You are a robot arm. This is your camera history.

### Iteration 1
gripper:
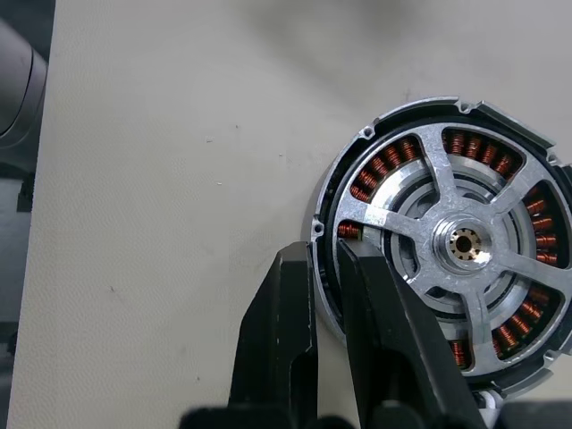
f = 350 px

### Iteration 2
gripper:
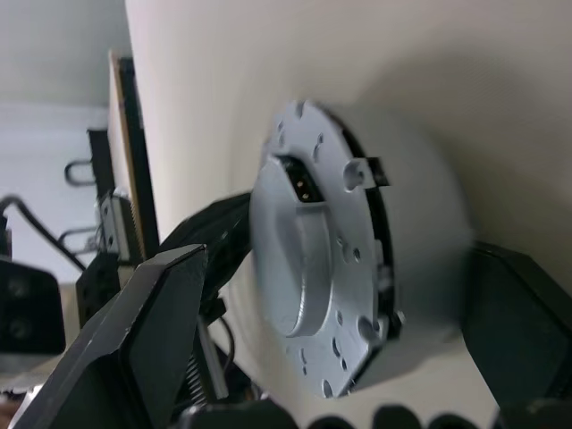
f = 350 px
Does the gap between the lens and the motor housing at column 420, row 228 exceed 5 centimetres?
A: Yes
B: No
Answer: A
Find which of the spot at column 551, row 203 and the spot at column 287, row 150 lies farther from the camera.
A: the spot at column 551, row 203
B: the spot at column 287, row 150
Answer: B
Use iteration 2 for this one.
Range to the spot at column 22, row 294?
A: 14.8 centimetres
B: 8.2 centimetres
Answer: A
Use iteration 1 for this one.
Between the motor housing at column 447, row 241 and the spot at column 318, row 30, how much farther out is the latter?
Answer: 2.5 centimetres
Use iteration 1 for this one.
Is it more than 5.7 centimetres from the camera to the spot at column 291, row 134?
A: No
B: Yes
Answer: B
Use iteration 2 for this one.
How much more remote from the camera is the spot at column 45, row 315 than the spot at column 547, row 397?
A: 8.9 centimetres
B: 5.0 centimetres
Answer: A
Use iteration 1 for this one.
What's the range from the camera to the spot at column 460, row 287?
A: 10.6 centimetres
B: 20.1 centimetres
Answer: A
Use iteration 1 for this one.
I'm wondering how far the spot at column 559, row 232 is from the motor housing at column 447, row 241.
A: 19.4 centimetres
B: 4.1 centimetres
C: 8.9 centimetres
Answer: B
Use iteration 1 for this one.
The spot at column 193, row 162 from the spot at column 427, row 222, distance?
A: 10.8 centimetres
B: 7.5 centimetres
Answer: B
